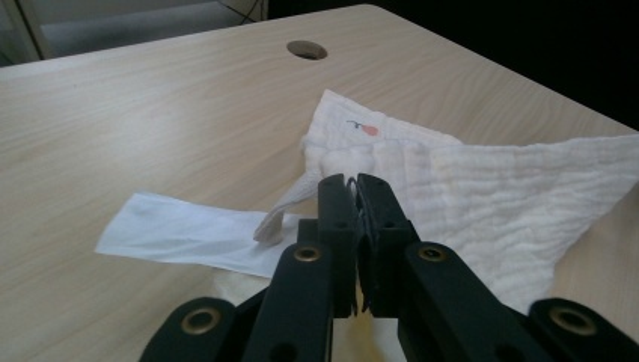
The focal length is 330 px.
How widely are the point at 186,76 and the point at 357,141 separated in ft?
0.562

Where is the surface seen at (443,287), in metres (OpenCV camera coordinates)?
(0.023, 0.020, 0.060)

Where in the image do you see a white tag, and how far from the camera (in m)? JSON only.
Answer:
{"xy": [187, 236], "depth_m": 0.190}

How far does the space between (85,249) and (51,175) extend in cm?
6.3

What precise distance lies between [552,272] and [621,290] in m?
0.061

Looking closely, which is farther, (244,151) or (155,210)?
(244,151)

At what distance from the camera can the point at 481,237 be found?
21.0cm

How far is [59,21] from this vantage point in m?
1.180

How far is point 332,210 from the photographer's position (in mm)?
88

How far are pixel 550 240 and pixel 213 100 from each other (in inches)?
11.05

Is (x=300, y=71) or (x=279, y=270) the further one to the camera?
(x=300, y=71)

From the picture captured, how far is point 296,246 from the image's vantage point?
7.5 centimetres

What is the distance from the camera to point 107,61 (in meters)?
0.296

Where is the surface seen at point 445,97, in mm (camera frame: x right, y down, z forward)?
(144, -96, 374)

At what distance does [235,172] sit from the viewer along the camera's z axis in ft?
0.761

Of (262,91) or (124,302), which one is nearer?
(124,302)

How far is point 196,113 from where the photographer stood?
268 millimetres

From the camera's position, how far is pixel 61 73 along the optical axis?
0.272 metres
